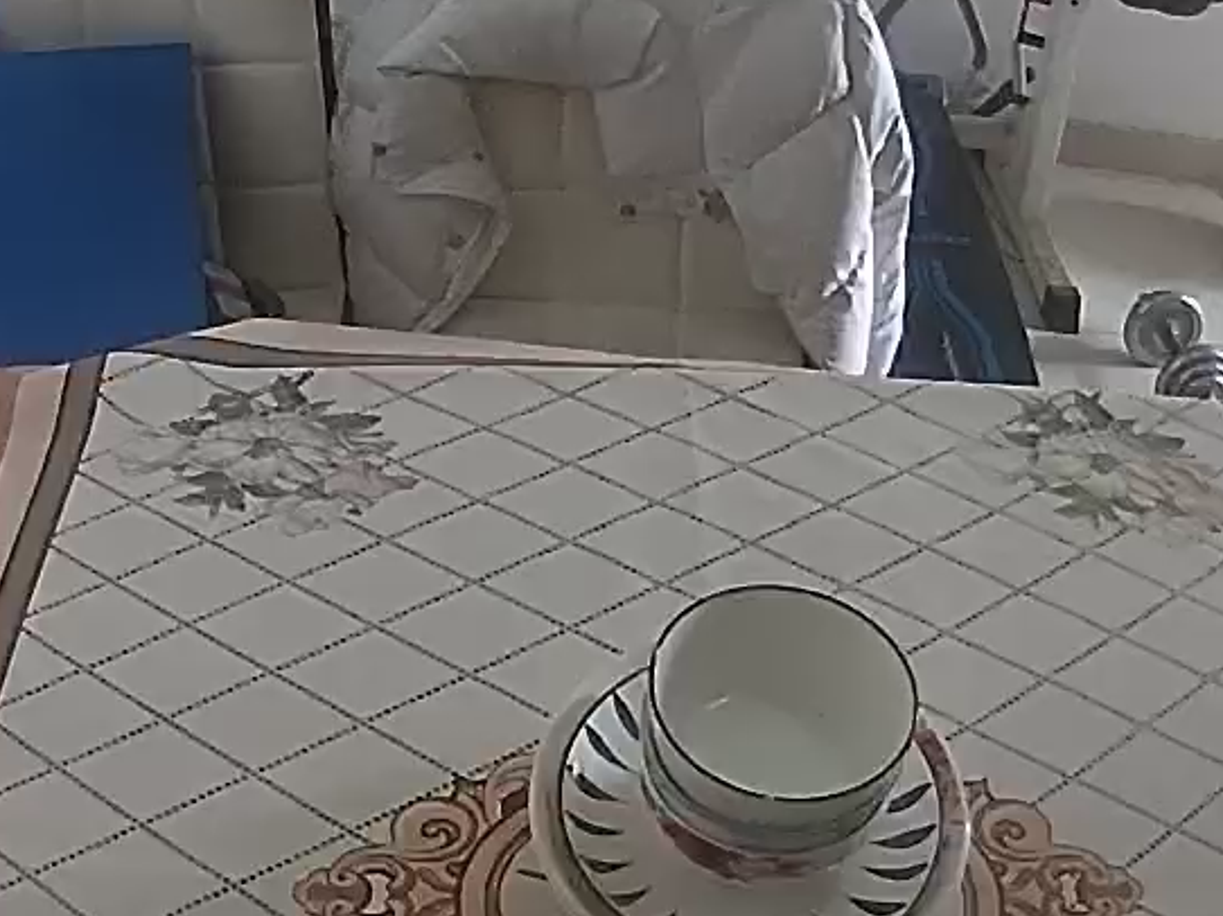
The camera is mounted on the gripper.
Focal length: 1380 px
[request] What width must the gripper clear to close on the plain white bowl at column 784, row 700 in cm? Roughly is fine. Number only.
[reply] 11
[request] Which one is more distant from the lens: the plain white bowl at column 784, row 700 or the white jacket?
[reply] white jacket
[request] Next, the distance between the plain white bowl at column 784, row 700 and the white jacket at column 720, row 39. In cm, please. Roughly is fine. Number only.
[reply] 91
